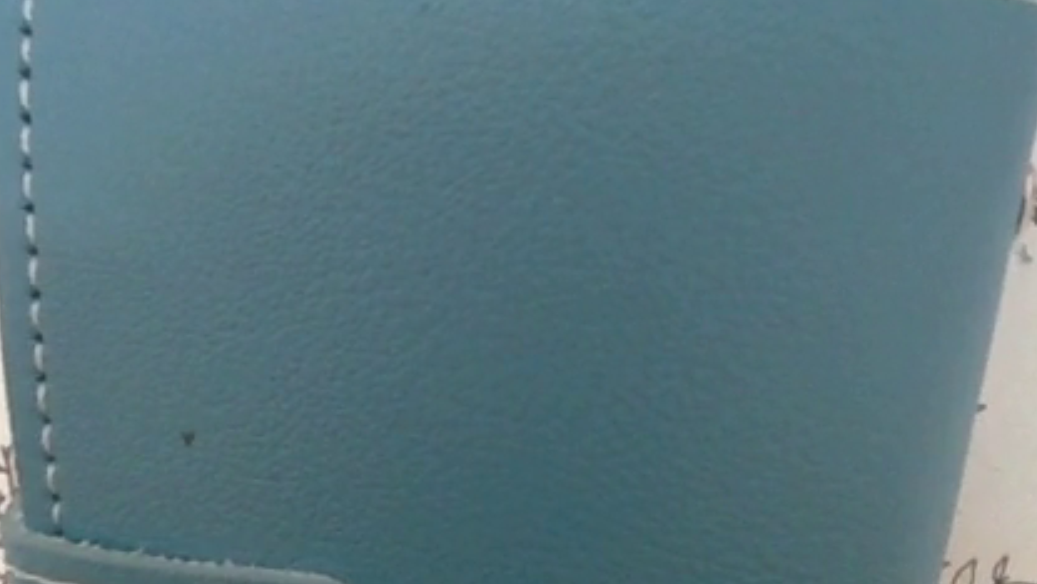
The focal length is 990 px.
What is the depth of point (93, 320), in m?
0.066
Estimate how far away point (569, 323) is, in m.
0.061
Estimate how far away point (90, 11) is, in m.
0.063
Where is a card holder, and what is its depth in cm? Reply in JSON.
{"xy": [502, 310], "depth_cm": 6.1}
